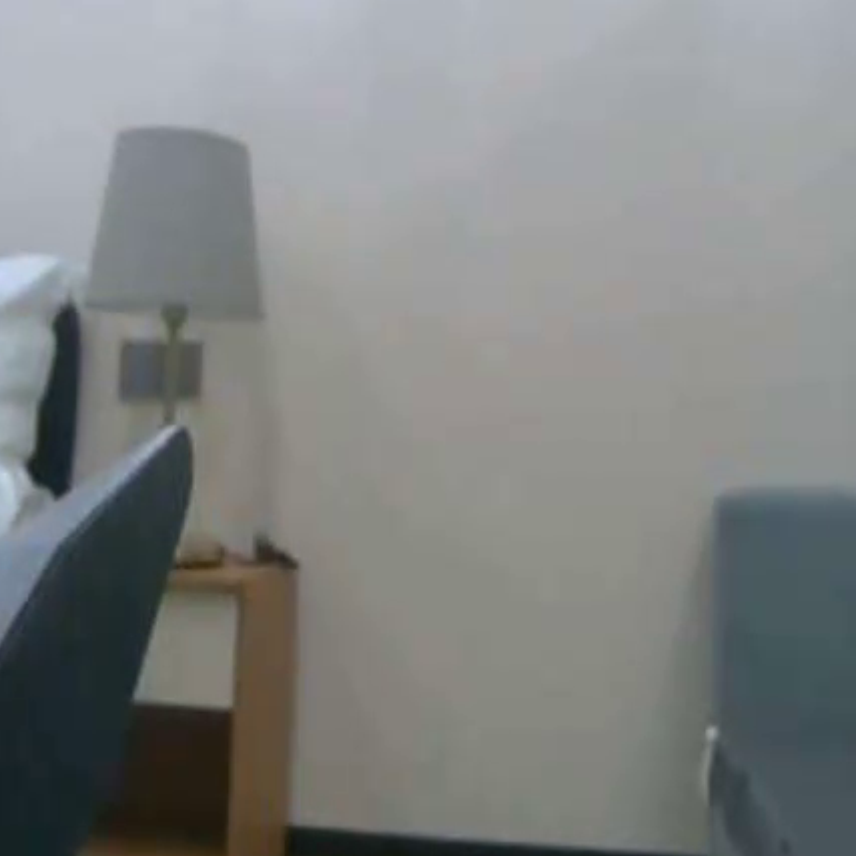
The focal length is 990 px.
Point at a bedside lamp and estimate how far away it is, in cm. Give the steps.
Location: (175, 231)
Opposite edges: (89, 274), (257, 274)
Size in pixels = 257 - 89 = 168 px
Physical size ~ 29.2 cm
Depth = focal length * physical size / size in pixels = 990 * 29.2 / 168 = 172.1 cm
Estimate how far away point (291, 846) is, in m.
1.957
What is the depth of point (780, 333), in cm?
197.1
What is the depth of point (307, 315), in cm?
204.5
